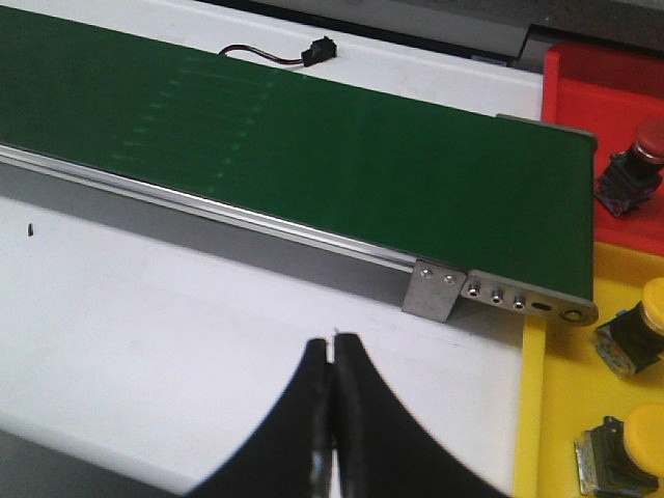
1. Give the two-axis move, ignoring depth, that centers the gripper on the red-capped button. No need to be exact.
Right 24 centimeters and up 1 centimeter
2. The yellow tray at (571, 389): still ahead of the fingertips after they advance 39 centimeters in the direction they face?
No
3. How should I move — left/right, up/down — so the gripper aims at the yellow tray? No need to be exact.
Right 16 centimeters and down 15 centimeters
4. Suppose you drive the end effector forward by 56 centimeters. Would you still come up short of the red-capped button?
No
